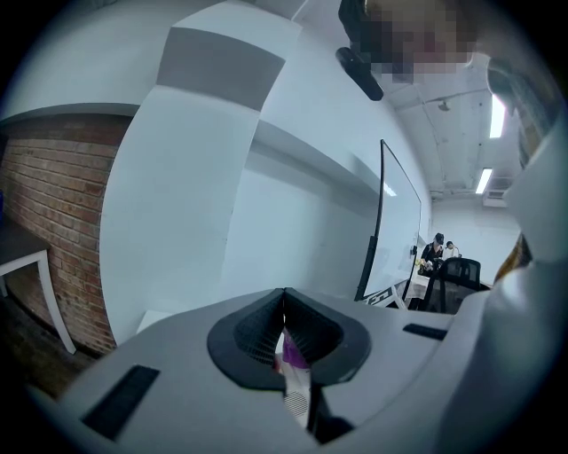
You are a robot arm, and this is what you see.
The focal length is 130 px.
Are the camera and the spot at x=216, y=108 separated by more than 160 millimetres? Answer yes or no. Yes.
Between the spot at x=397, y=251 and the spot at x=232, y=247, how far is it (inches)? Looks like 41.5 inches.
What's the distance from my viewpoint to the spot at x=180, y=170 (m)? It's 0.306 metres away.
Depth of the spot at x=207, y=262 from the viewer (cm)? The spot at x=207, y=262 sits about 35.9 centimetres away.
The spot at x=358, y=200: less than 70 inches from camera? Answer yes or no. Yes.
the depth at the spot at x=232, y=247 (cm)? It's roughly 57.9 centimetres from the lens.
